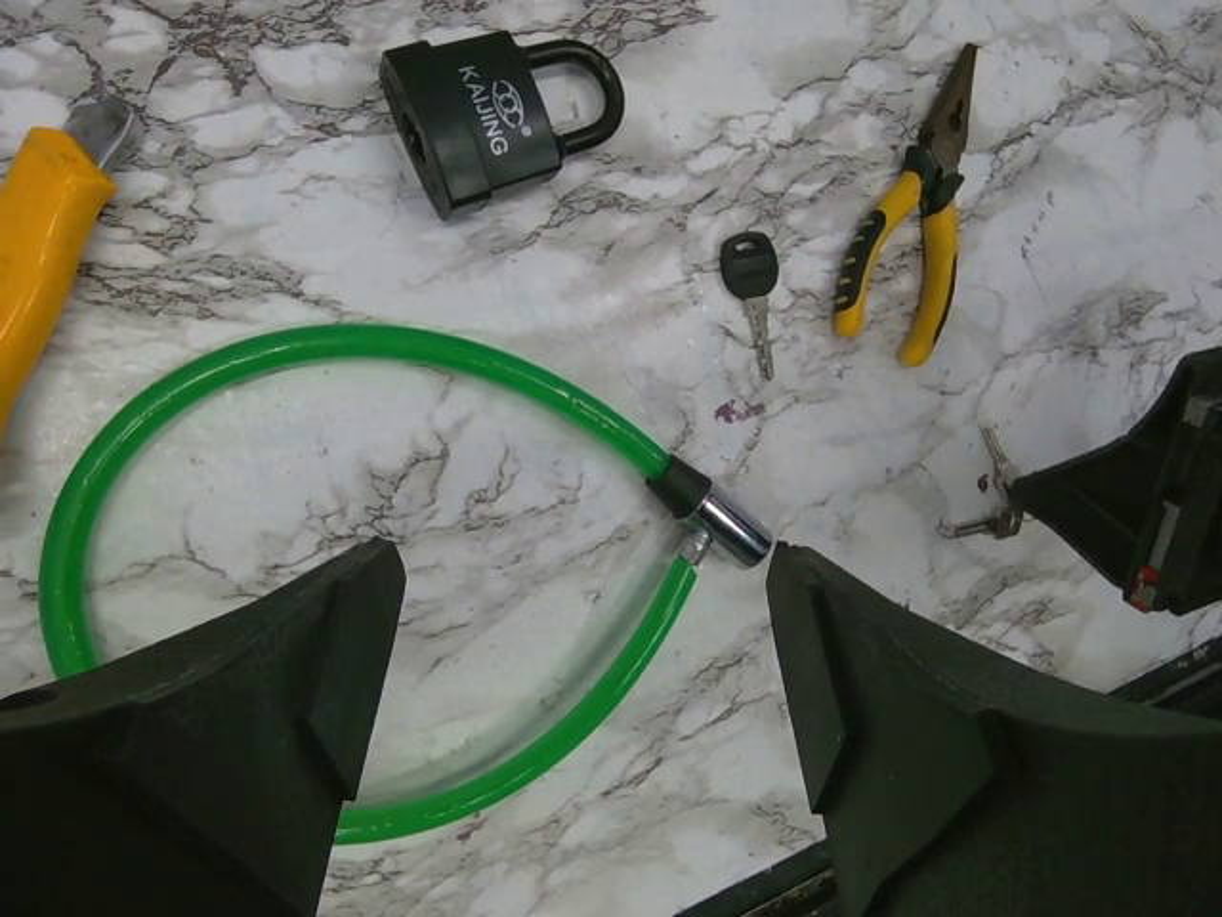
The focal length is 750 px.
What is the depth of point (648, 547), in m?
0.317
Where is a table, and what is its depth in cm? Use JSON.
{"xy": [1070, 115], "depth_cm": 39.4}
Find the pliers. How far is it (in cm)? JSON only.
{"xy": [925, 182], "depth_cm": 34.6}
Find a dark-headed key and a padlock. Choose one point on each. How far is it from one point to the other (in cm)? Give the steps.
Dark-headed key: at (747, 270), depth ≈ 32.4 cm
Padlock: at (501, 119), depth ≈ 26.4 cm
Difference in the image plane ≈ 10.5 cm
Depth difference = 32.4 - 26.4 = 6.0 cm
Straight-line distance = sqrt(difference in the image plane^2 + depth difference^2) = sqrt(10.5^2 + 6.0^2) = 12.1 cm
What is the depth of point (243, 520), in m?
0.264
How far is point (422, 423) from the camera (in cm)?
28.4
